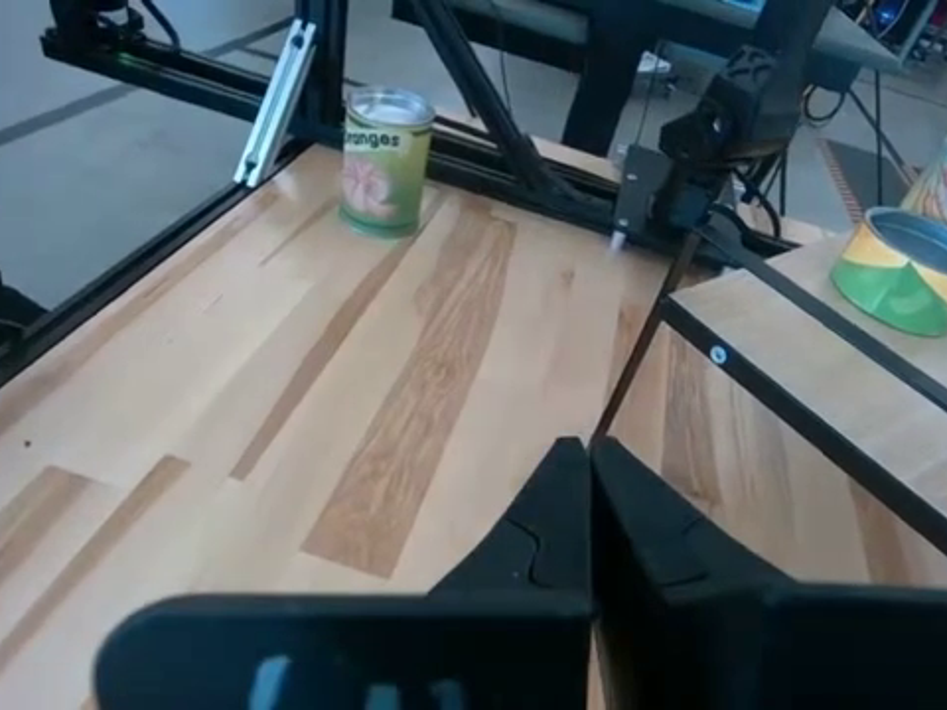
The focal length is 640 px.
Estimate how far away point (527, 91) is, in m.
1.009
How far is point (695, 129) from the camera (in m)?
0.536
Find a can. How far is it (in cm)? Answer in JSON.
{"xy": [391, 115], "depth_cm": 47.6}
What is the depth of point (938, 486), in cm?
22.6
